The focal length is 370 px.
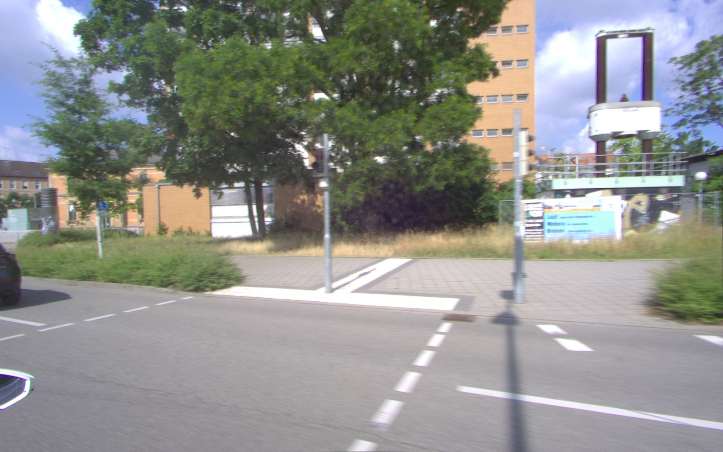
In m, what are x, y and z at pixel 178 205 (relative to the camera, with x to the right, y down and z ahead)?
(-16.15, -2.29, 32.51)

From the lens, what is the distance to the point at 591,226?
45.6 ft

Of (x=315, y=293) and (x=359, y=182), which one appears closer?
(x=315, y=293)

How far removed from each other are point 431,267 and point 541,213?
6.06 m

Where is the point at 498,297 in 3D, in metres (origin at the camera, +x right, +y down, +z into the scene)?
(2.76, 1.27, 7.50)

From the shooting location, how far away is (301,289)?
8995 mm

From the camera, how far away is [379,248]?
15.1 m

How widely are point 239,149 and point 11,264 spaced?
9.16 m

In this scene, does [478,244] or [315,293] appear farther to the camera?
[478,244]

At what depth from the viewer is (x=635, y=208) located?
1460cm

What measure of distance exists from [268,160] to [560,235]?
1126 centimetres

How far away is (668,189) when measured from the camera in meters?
14.4

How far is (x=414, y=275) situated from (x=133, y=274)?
7822 mm

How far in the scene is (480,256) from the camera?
1294 centimetres

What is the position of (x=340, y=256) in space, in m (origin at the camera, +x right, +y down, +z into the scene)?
(-0.84, 0.90, 14.61)

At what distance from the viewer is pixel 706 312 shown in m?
5.34

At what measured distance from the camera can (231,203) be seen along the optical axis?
31.9 m

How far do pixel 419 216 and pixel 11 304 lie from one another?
20.9m

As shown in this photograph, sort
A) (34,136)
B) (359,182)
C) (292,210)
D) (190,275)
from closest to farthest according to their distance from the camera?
(190,275)
(34,136)
(359,182)
(292,210)

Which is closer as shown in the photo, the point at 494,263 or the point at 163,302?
the point at 163,302

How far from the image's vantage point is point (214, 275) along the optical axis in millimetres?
9503

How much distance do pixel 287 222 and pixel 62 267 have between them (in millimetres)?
19308

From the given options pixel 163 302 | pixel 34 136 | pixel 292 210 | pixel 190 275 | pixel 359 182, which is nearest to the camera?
pixel 163 302
